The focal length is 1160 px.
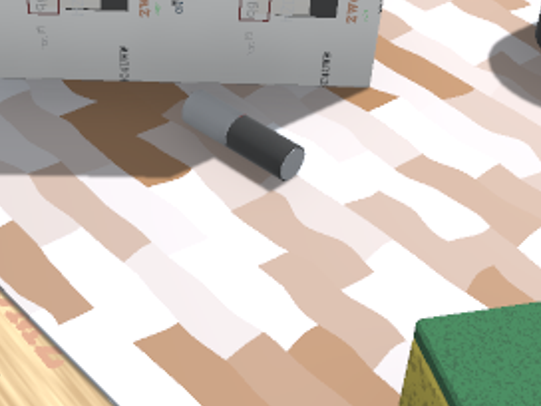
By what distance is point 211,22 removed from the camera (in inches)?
17.78

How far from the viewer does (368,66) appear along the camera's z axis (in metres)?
0.47

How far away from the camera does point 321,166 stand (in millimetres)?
433

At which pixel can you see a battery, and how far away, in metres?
[243, 134], 0.424 metres

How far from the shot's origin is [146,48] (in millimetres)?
457

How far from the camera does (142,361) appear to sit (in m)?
0.35
